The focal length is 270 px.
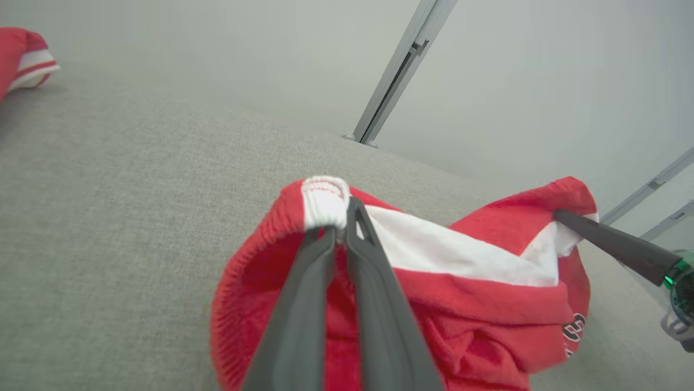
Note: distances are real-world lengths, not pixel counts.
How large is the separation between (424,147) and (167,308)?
0.700 m

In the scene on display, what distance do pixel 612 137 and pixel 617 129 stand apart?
0.083 ft

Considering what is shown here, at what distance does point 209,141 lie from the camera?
234mm

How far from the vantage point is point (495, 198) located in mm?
396

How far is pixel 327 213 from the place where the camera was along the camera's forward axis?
0.087 meters

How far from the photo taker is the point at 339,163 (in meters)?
0.290

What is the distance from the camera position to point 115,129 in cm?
20.0

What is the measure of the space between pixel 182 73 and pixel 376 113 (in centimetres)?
43.5

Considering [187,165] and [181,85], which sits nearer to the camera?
[187,165]

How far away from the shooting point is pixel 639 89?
667mm

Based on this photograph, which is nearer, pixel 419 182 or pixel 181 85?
pixel 419 182

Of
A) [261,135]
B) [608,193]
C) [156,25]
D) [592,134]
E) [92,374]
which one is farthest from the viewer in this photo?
[608,193]

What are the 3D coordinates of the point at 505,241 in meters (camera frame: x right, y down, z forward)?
(0.124, 0.042, 0.206)

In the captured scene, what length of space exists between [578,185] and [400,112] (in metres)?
0.481

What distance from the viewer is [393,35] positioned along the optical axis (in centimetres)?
54.4

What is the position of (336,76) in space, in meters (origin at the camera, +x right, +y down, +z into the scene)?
(-0.020, -0.244, 0.584)

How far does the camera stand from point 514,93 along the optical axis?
65.2cm

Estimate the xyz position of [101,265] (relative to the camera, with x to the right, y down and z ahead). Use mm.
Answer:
(-121, 39, 127)

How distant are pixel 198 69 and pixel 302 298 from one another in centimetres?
62.6

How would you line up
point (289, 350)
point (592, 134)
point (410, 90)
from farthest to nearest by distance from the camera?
1. point (592, 134)
2. point (410, 90)
3. point (289, 350)

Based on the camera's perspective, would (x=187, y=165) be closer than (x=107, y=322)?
No

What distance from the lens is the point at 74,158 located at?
0.165 metres

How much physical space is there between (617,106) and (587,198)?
75.4 cm
